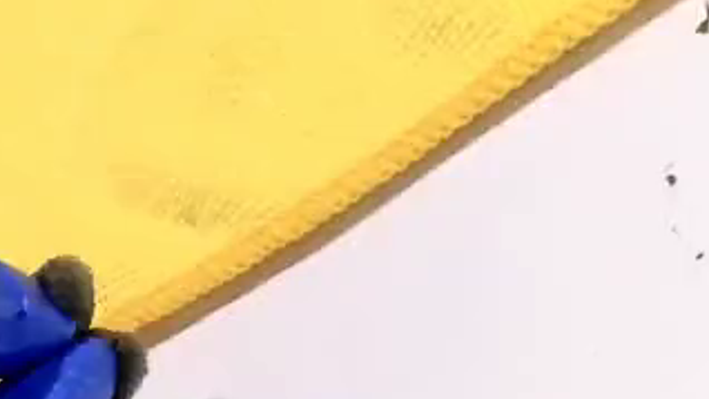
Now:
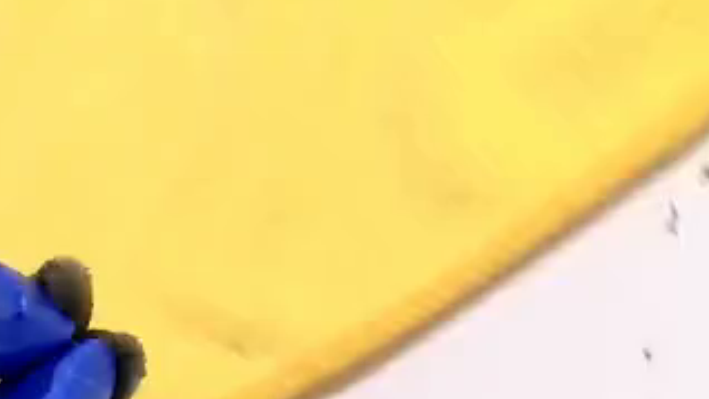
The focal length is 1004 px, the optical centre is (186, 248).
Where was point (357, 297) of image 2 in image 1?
[324, 149]
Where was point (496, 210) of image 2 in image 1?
[485, 33]
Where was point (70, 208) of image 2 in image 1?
[13, 75]
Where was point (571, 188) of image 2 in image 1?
out of view
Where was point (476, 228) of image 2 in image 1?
[461, 56]
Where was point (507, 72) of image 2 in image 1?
out of view
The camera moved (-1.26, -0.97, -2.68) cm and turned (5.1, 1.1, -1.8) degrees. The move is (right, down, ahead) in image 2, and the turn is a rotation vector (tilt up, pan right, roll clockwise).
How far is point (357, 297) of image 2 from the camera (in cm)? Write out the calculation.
In image 1: (324, 149)
Lens distortion: small
Corrected for the turn = (324, 149) rotated by (-5.1, -1.1, 1.8) degrees = (305, 243)
Parallax in y = 243 - 297 = -54 px
Pixels from centre = 243 - 248 = -5 px
Depth = (focal length · move down - pixels from centre · move ahead) / parallax = (1004 · (-0.97) - (-5) · (-2.68)) / (-54) = (-973.88 - 13.4) / (-54) = -987.28 / (-54) = 18.3 cm
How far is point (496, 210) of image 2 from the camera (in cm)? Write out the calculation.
In image 1: (485, 33)
Lens distortion: small
Corrected for the turn = (485, 33) rotated by (-5.1, -1.1, 1.8) degrees = (465, 135)
Parallax in y = 135 - 210 = -75 px
Pixels from centre = 135 - 248 = -113 px
Depth = (focal length · move down - pixels from centre · move ahead) / parallax = (1004 · (-0.97) - (-113) · (-2.68)) / (-75) = (-973.88 - 302.84) / (-75) = -1276.72 / (-75) = 17.0 cm
